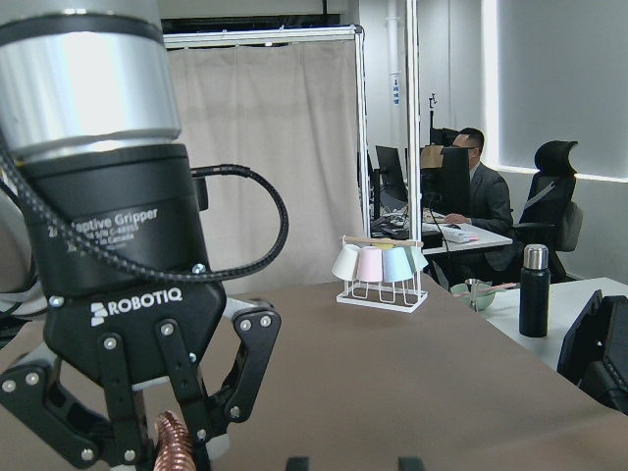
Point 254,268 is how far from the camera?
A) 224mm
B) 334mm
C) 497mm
A
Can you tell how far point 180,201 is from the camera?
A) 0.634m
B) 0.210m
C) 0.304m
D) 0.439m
B
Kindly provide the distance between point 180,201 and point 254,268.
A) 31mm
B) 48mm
B
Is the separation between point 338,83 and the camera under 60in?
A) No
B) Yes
A
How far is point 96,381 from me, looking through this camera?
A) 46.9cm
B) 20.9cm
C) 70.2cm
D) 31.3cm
B
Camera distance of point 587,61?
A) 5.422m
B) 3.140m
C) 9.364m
B
